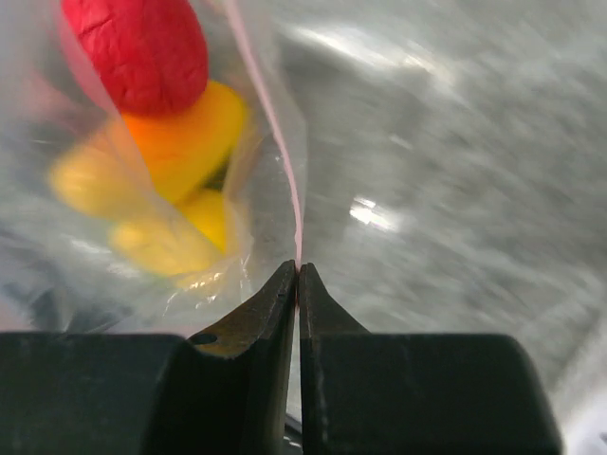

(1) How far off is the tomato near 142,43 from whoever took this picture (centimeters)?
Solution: ~16.5 centimeters
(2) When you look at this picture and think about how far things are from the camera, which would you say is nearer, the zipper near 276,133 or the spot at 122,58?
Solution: the spot at 122,58
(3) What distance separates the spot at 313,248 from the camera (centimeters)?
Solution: ~27.2 centimeters
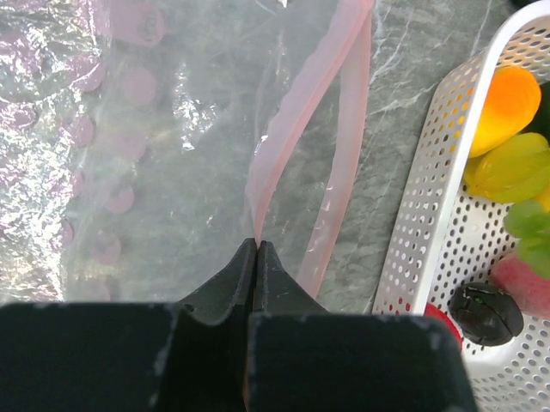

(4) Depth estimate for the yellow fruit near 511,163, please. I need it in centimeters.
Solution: ~29.5 centimeters
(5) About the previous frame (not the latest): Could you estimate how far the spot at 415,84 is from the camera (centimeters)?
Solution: ~21.8 centimeters
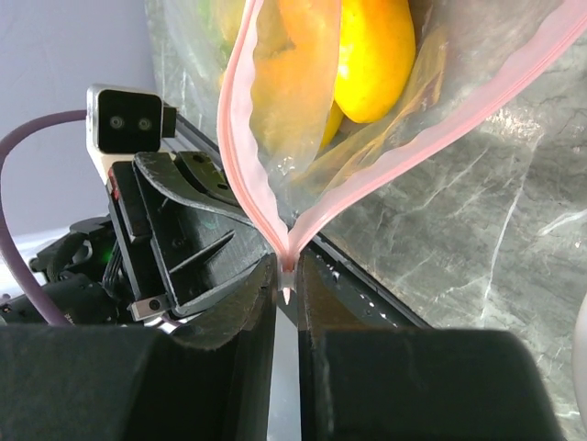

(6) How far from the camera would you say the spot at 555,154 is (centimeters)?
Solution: ~16.2 centimeters
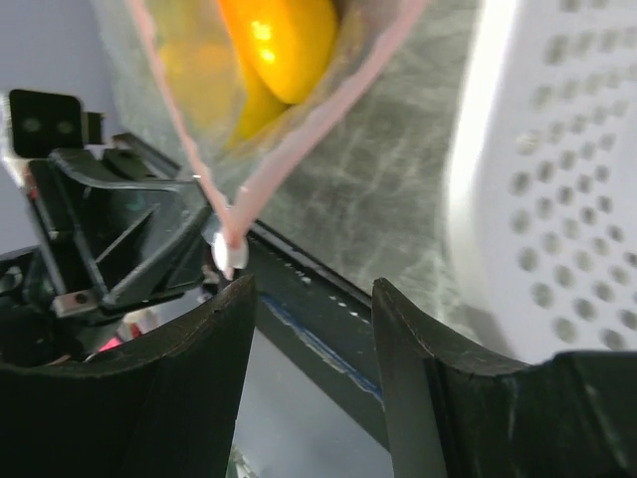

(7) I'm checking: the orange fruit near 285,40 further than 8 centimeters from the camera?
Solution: yes
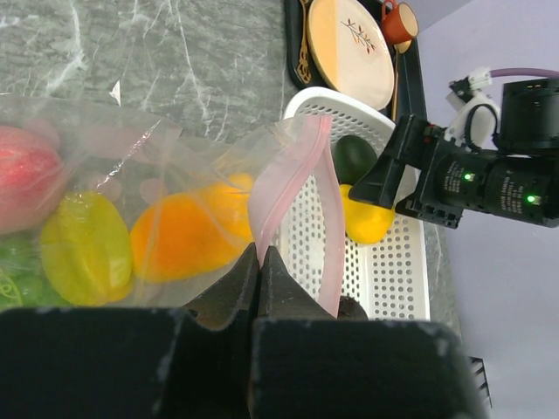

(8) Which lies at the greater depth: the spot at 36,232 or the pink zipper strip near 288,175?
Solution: the spot at 36,232
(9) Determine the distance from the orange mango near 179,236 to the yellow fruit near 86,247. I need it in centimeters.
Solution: ~6.6 centimeters
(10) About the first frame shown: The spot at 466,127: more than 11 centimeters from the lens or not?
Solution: yes
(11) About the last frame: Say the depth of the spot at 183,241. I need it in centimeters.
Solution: ~27.0 centimeters
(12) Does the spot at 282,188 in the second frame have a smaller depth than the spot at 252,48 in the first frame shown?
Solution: no
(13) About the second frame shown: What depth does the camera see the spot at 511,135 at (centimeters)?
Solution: ~29.0 centimeters
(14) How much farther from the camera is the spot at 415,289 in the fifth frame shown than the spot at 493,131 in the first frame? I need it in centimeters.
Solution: 24.2 centimeters
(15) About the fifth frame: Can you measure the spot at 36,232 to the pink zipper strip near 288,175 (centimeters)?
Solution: ~20.9 centimeters
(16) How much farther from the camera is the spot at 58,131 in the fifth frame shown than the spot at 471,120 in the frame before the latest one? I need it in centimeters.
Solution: 18.9 centimeters
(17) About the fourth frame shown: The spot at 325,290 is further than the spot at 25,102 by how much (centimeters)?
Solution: ~9.6 centimeters
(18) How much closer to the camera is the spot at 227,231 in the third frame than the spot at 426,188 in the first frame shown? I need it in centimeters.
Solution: 4.6 centimeters
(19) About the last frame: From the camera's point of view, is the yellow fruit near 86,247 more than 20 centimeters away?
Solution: yes
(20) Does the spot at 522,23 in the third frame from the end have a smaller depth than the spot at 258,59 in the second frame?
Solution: yes
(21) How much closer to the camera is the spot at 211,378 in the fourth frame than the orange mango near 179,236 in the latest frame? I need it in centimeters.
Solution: 17.7 centimeters
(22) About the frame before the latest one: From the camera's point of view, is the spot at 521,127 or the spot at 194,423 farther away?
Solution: the spot at 521,127
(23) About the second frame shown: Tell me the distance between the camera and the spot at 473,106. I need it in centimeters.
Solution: ~23.6 centimeters
